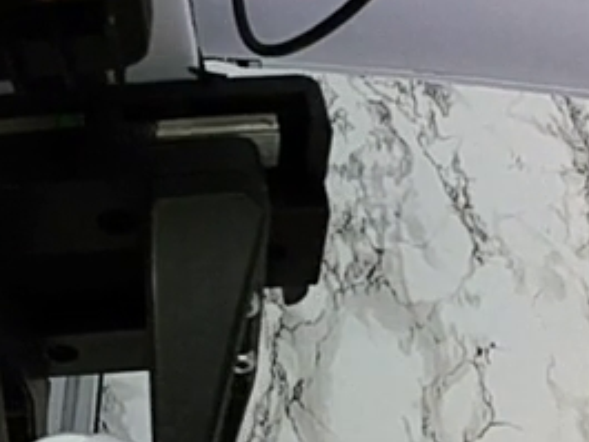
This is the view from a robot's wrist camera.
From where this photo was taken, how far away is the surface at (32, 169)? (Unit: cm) approximately 13.0 cm
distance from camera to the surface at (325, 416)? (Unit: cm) approximately 39.9 cm
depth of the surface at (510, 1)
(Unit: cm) approximately 62.4 cm
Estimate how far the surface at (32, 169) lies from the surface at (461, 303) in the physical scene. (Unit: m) approximately 0.367 m
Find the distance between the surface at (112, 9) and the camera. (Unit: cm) approximately 9.4 cm
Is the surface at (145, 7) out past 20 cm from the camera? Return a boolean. false
